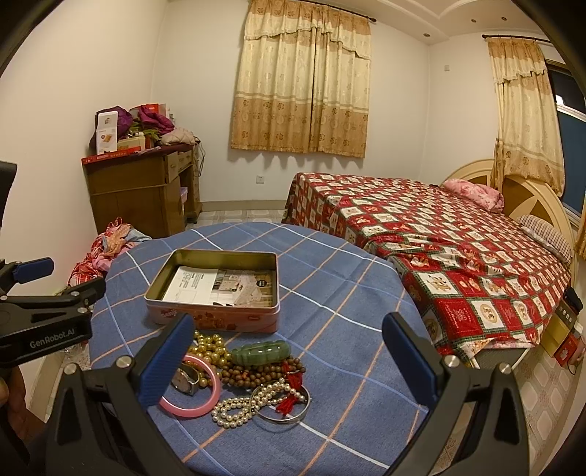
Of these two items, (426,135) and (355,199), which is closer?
(355,199)

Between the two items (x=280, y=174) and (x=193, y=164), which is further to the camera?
(x=280, y=174)

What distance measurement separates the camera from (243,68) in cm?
167.4

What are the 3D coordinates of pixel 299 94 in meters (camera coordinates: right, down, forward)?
(0.137, -1.600, 1.917)

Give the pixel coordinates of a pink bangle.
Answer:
(190, 405)

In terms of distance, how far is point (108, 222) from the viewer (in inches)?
44.44

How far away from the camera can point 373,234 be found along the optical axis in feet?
2.182

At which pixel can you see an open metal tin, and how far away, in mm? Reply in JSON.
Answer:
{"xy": [156, 306], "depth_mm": 273}

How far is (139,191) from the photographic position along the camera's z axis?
1096 millimetres

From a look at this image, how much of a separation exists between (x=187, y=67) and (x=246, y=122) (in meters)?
0.944

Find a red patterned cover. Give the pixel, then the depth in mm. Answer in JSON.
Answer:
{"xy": [440, 249], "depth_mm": 543}

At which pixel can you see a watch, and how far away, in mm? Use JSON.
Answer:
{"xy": [185, 381], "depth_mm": 203}

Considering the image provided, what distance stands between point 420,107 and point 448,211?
2.154 metres

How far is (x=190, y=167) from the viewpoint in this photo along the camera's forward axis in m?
1.829

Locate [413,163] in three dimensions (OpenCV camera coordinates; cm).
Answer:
(173.0, -116.7, 254.2)

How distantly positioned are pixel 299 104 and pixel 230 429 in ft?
8.123

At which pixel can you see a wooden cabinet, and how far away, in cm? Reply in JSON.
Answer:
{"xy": [136, 190], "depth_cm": 108.9}

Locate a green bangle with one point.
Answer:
(261, 352)

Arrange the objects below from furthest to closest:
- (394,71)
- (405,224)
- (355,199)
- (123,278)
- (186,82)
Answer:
(394,71)
(186,82)
(355,199)
(405,224)
(123,278)

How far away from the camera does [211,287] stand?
0.380 meters

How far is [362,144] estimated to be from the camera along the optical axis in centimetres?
228.5

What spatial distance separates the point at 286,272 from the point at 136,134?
1.422 meters

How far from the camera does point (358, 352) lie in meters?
0.272
